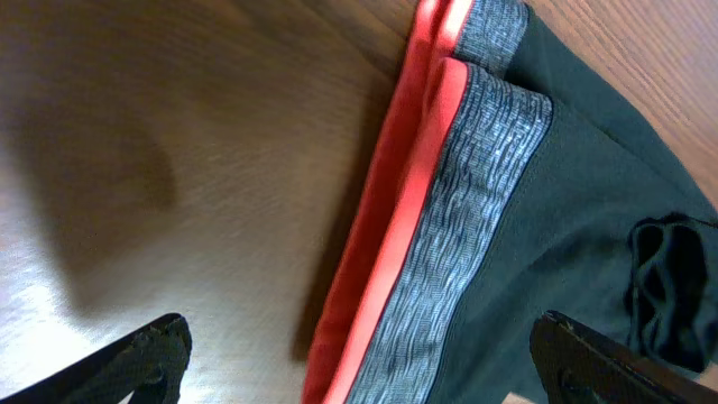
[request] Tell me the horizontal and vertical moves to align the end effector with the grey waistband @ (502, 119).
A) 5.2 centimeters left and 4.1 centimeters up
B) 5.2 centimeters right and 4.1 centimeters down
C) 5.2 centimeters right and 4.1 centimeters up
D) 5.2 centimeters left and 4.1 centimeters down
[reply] C
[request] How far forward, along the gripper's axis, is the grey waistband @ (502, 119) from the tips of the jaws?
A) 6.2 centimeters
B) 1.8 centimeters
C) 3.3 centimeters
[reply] A
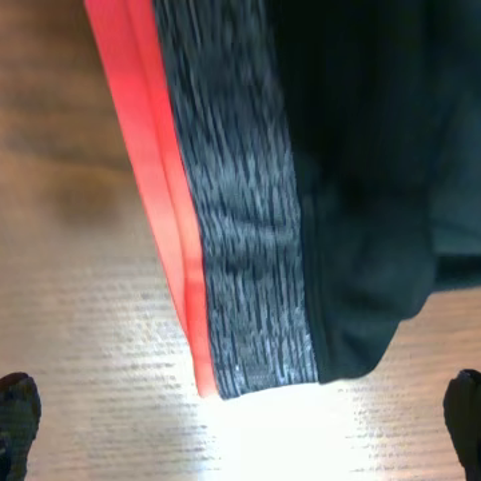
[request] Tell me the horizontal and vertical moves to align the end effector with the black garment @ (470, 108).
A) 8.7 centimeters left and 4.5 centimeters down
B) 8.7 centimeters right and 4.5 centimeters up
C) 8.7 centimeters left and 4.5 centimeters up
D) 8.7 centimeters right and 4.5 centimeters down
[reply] B
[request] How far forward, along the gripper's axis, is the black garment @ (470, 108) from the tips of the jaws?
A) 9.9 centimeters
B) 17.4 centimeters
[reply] A
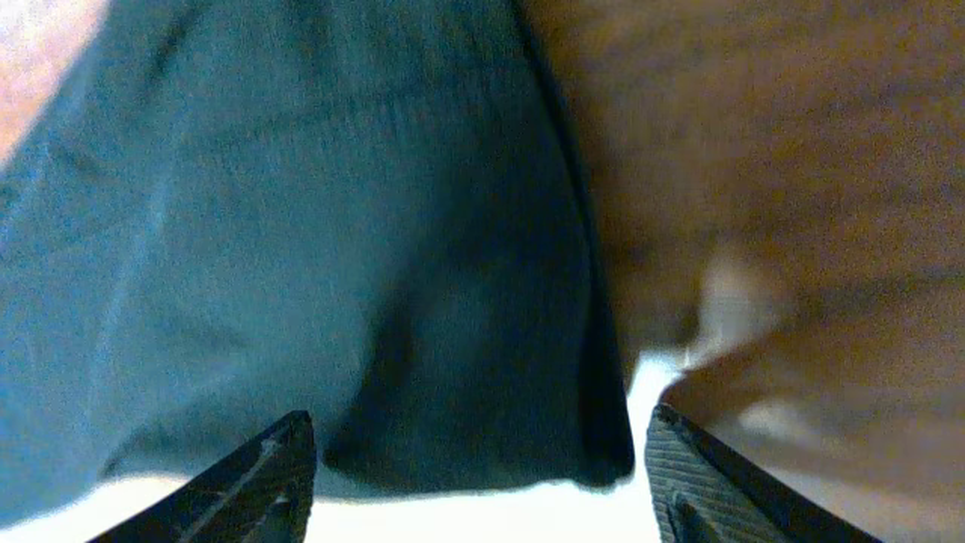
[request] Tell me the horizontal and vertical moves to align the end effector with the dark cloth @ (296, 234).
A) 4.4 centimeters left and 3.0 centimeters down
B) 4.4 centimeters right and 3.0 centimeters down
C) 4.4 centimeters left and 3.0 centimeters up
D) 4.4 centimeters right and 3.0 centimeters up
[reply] C
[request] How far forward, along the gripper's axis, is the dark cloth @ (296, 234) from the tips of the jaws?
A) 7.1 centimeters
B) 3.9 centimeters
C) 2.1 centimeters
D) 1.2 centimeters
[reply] B
